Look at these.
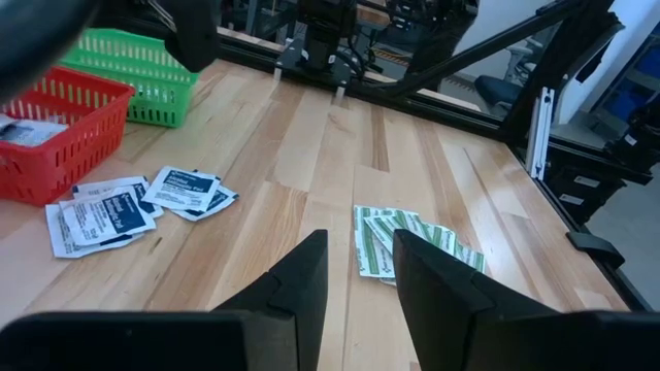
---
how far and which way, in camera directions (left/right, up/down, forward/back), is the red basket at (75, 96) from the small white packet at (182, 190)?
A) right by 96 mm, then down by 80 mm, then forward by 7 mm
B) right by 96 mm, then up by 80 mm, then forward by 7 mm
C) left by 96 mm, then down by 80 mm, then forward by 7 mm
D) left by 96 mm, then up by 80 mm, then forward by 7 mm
D
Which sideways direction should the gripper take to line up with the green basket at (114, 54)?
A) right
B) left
B
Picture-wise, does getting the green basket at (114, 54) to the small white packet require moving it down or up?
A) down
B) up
A
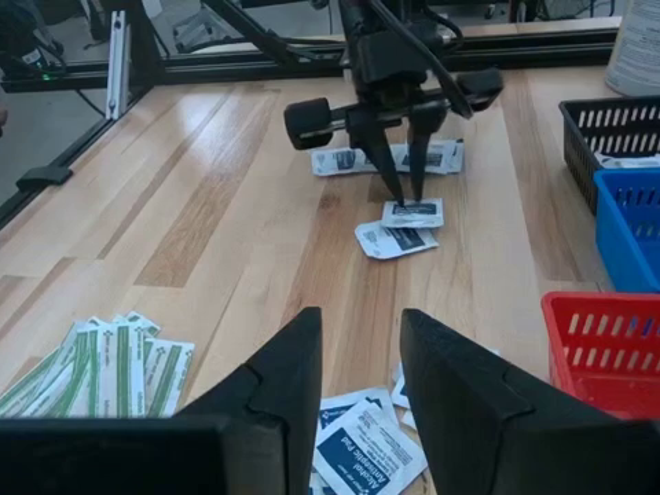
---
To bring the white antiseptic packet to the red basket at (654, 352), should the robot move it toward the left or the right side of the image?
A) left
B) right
B
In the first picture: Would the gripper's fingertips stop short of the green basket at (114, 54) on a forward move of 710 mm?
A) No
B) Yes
A
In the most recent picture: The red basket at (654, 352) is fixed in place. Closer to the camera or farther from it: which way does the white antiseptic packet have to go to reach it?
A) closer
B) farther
A
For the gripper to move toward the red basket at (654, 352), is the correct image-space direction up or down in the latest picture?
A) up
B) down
B
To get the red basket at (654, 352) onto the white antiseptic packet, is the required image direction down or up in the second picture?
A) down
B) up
B
